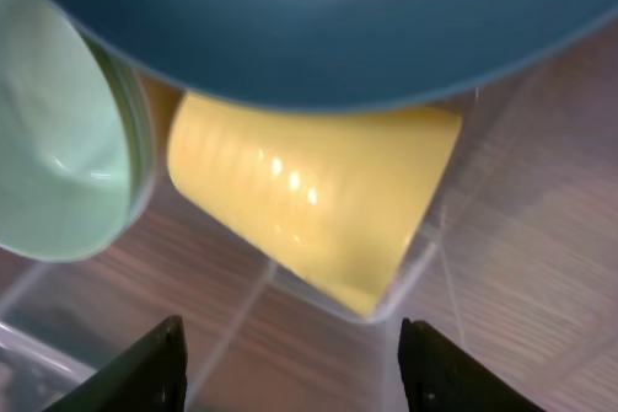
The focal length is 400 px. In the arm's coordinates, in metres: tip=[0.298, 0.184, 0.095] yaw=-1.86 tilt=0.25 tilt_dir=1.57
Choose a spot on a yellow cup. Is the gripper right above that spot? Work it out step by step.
Yellow cup: pixel (313, 197)
Spot straight below the gripper: (328, 256)
Gap right in the image ≈ -0.005 m
Gap up in the image ≈ 0.018 m
Image right, in the arm's axes = (cos(yaw), sin(yaw)) = (cos(-1.86), sin(-1.86)) = (-0.285, -0.958)
Image up, in the arm's axes = (-sin(yaw), cos(yaw)) = (0.958, -0.285)
Move = gap right × image right + gap up × image up = -0.005 × (-0.285, -0.958) + 0.018 × (0.958, -0.285) = (0.019, 0.000) m
New position = tip + move = (0.298, 0.184) + (0.019, 0.000) = (0.317, 0.184) m
Length of the move = √(0.019² + 0.000²) = 0.019 m
Lined up (within 0.02 m)? 0.019 < 0.02, so yes
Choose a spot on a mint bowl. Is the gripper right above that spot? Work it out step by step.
Mint bowl: pixel (14, 116)
Spot straight below the gripper: (328, 256)
Gap right in the image ≈ -0.173 m
Gap up in the image ≈ 0.012 m
Image right, in the arm's axes = (cos(yaw), sin(yaw)) = (cos(-1.86), sin(-1.86)) = (-0.285, -0.958)
Image up, in the arm's axes = (-sin(yaw), cos(yaw)) = (0.958, -0.285)
Move = gap right × image right + gap up × image up = -0.173 × (-0.285, -0.958) + 0.012 × (0.958, -0.285) = (0.061, 0.162) m
New position = tip + move = (0.298, 0.184) + (0.061, 0.162) = (0.359, 0.346) m
Length of the move = √(0.061² + 0.162²) = 0.173 m
Lined up (within 0.02 m)? 0.173 ≥ 0.02, so no
